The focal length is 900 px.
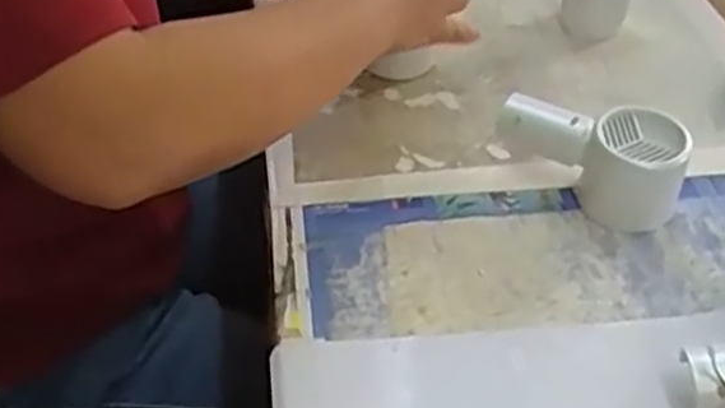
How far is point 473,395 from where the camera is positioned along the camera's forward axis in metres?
0.455

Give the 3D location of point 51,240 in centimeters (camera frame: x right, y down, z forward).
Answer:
(-18.9, 2.2, 54.3)

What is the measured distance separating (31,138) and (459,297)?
24.1 cm

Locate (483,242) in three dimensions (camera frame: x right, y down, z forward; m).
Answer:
(0.072, 0.023, 0.533)

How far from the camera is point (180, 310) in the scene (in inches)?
28.54

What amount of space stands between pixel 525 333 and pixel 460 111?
202 mm

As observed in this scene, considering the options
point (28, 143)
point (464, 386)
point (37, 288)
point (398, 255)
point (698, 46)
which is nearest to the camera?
point (28, 143)

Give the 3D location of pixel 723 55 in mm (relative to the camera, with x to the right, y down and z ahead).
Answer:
(267, -110, 667)

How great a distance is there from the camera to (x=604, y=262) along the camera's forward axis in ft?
1.735

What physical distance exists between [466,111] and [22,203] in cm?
30.3

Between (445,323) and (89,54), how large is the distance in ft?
0.764

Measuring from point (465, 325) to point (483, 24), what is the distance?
1.012ft

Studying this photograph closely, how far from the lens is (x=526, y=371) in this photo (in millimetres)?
467

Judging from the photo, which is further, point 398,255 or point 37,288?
point 37,288

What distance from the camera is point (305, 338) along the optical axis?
1.581 ft

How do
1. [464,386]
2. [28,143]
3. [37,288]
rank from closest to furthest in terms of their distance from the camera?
[28,143] → [464,386] → [37,288]

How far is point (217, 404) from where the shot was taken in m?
0.681

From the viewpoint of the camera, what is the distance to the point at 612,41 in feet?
2.305

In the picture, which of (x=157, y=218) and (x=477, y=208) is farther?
(x=157, y=218)

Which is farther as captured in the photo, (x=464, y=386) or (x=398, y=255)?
(x=398, y=255)

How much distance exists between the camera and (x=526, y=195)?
57.2 cm

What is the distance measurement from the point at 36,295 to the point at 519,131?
1.095 ft

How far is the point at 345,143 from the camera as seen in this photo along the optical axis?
0.595m
